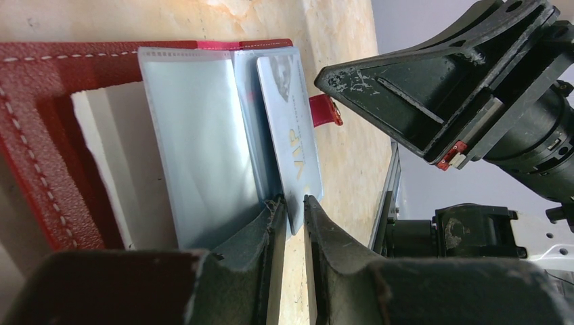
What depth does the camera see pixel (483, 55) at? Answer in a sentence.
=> I'd estimate 166 mm.
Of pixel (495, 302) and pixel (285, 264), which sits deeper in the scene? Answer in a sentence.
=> Pixel (285, 264), it's more distant.
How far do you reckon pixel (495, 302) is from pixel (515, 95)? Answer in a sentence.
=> I get 175 mm.
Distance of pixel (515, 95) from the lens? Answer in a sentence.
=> Its depth is about 161 mm.
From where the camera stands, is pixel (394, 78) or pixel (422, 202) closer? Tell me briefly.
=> Pixel (394, 78).
